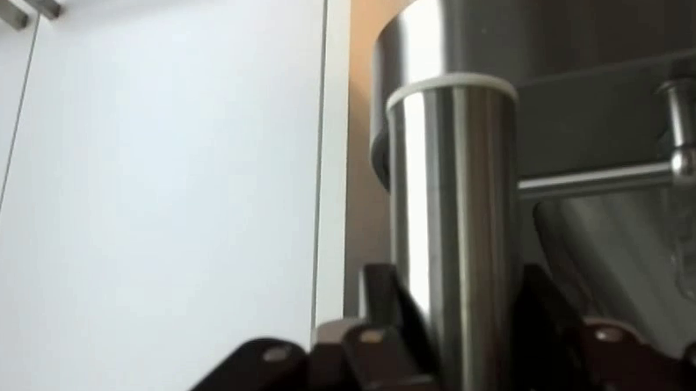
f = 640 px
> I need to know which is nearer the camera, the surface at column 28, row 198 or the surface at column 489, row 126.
surface at column 489, row 126
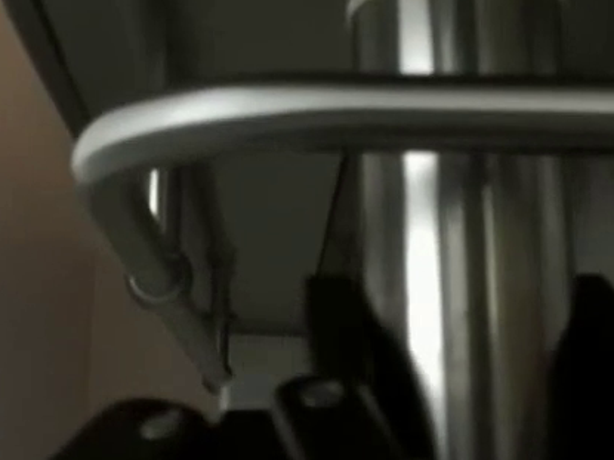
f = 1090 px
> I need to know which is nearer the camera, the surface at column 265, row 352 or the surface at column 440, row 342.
surface at column 440, row 342
